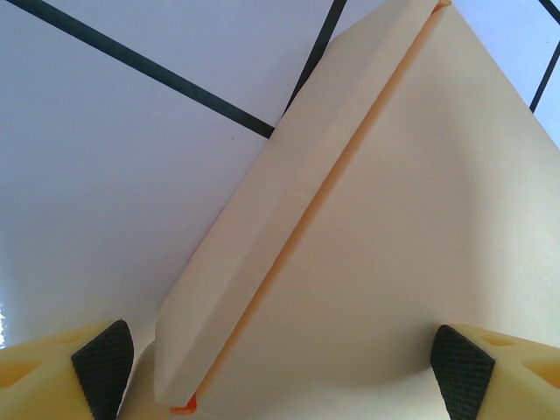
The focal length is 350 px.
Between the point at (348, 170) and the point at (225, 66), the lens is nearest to the point at (348, 170).
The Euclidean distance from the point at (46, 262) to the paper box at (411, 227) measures 93 millimetres.
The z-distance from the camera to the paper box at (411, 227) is 82 millimetres.
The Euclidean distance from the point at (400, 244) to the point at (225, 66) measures 68 millimetres.
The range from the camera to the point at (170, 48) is 92 millimetres.
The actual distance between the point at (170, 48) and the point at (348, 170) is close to 59 millimetres.
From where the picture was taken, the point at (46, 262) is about 90 millimetres away.
